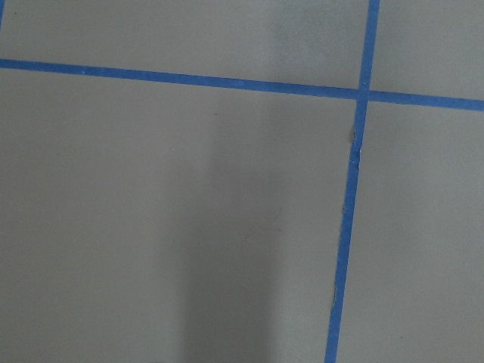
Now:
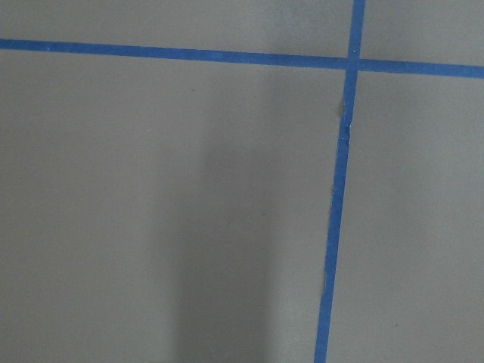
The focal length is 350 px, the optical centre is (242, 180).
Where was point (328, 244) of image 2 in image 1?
[338, 260]
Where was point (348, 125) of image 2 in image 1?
[358, 150]
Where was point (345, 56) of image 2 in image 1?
[357, 87]
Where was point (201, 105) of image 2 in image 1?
[223, 128]
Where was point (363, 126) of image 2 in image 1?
[372, 151]
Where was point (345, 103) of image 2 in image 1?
[355, 130]
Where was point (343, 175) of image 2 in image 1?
[353, 196]
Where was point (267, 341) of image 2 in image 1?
[279, 350]
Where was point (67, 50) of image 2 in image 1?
[100, 74]
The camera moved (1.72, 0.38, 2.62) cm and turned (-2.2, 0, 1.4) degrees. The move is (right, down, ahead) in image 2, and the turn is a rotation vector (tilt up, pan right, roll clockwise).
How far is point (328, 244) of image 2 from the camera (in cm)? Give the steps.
Match in image 1: (338, 260)
Lens distortion: small
With the camera's turn undone = (338, 260) rotated by (2.2, 0, -1.4) degrees = (339, 244)
Parallax in x = 339 − 328 = 11 px
Pixels from centre = 339 − 242 = 97 px
Depth = (focal length × move right − pixels from centre × move ahead) / parallax = (350 × 1.72 − 97 × 2.62) / 11 = (602 − 254.14) / 11 = 347.86 / 11 = 31.6 cm
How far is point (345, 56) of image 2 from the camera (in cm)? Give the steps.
Match in image 1: (357, 87)
Lens distortion: small
With the camera's turn undone = (357, 87) rotated by (2.2, 0, -1.4) degrees = (356, 70)
Parallax in y = 70 − 56 = 14 px
Pixels from centre = 70 − 180 = -110 px
Depth = (focal length × move down − pixels from centre × move ahead) / parallax = (350 × 0.38 − (-110) × 2.62) / 14 = (133 − (-288.2)) / 14 = 421.2 / 14 = 30.1 cm
